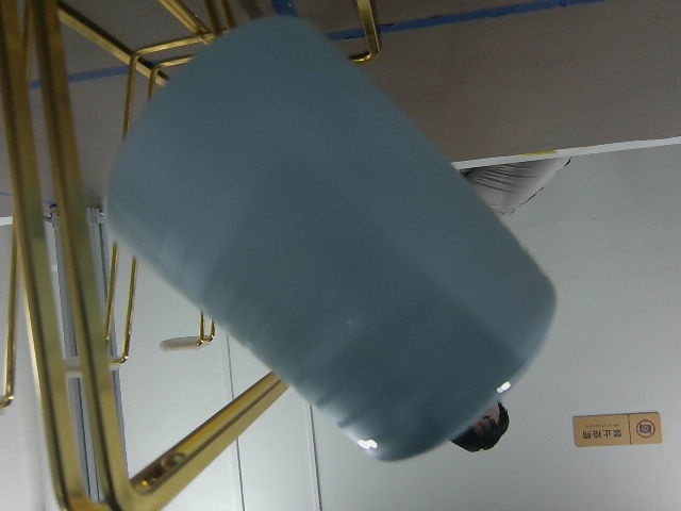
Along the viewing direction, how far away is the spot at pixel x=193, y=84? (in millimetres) 111mm.
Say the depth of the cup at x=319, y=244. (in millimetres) 113mm.
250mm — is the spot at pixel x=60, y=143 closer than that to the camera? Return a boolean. True
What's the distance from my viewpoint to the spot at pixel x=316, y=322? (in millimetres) 117mm.
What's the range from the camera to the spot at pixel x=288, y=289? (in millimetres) 115mm.
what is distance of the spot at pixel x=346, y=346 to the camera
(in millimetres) 119mm.
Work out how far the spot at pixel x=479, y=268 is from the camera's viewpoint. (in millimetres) 125mm.
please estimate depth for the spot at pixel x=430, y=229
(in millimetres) 120mm.
